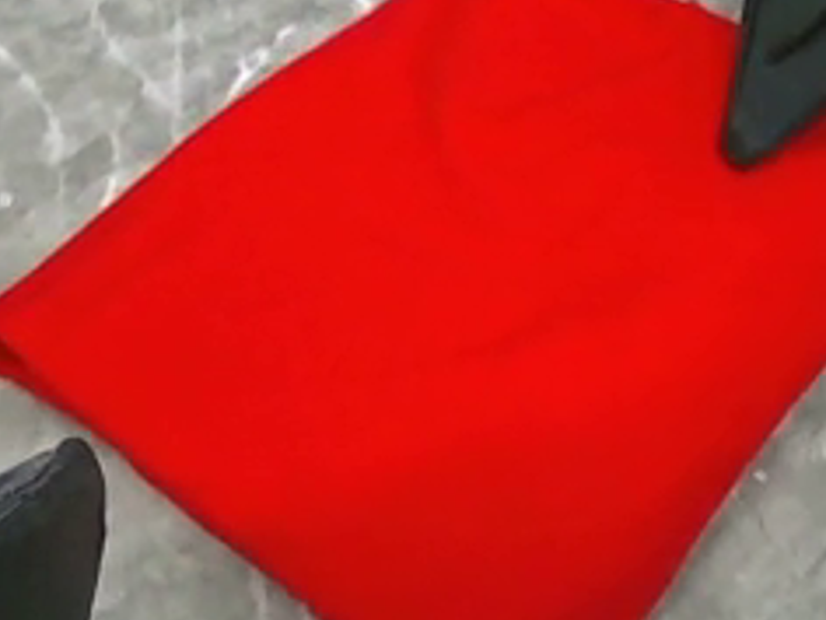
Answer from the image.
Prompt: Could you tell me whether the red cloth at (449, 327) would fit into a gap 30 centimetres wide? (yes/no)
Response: yes

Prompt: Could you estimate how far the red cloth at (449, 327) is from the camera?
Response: Roughly 42.0 centimetres from the viewpoint.

